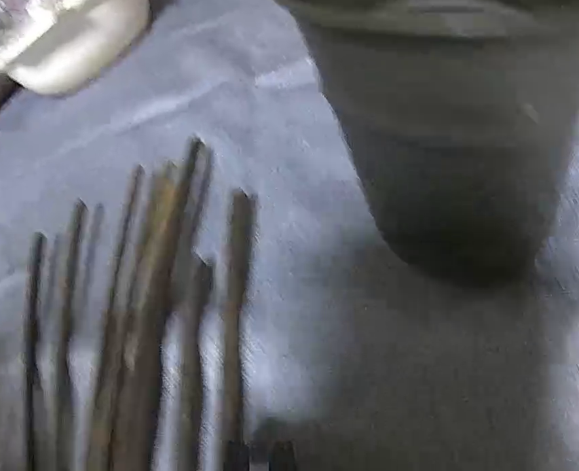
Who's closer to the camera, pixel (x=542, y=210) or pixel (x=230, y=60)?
pixel (x=542, y=210)
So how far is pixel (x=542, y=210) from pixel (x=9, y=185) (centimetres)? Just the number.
38.0
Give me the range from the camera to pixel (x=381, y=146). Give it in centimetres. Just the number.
10.0
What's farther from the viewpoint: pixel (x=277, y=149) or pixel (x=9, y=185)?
pixel (x=9, y=185)
